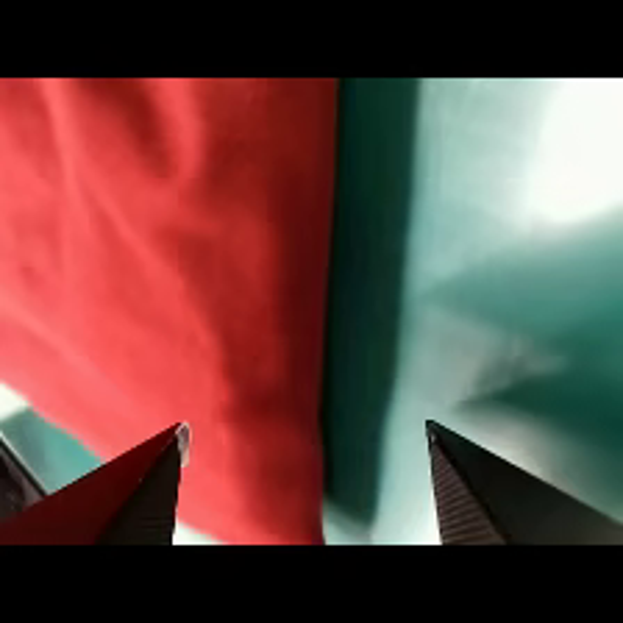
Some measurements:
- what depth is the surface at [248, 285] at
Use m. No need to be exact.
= 0.17
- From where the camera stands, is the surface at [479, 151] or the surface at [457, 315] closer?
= surface at [479, 151]
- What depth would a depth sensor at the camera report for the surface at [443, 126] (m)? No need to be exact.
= 0.14
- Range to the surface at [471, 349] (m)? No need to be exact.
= 0.16
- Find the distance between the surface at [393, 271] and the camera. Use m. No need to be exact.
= 0.17
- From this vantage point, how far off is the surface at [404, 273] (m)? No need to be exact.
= 0.17
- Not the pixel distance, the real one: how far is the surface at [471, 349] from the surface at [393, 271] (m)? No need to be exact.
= 0.03
